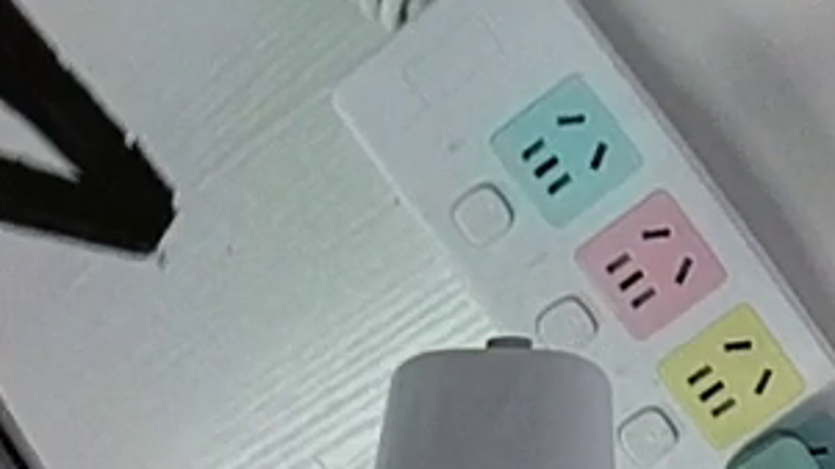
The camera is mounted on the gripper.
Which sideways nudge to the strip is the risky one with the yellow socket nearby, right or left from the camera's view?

right

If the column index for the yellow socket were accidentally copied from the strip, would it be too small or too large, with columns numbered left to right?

too small

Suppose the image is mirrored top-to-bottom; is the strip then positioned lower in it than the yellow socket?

yes

